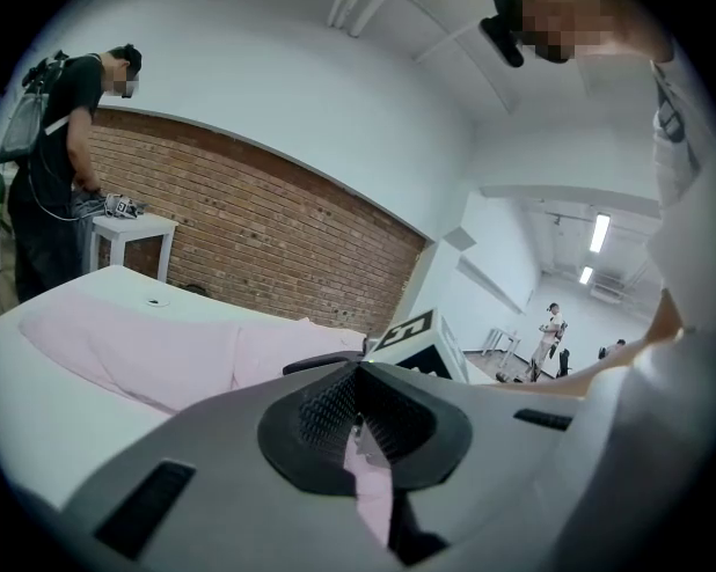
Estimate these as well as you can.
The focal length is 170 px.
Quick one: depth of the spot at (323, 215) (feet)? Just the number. 4.2
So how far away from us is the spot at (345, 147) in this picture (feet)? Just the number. 3.4
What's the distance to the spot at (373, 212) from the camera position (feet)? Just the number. 4.7
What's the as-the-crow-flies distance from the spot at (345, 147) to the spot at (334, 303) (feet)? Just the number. 4.1
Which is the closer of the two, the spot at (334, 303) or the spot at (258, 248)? spot at (258, 248)
